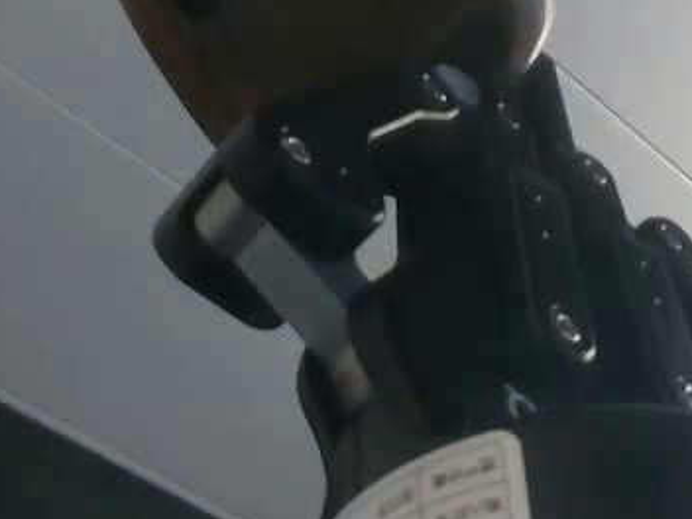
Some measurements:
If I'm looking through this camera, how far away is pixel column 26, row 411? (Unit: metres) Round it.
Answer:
1.53 metres
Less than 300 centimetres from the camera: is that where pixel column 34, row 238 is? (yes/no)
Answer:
yes
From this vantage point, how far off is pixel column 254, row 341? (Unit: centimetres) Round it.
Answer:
147 centimetres
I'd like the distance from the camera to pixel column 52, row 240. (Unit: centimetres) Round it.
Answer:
137 centimetres
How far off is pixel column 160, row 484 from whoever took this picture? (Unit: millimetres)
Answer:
1623 millimetres
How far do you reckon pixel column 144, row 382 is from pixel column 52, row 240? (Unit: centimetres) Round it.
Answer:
24 centimetres
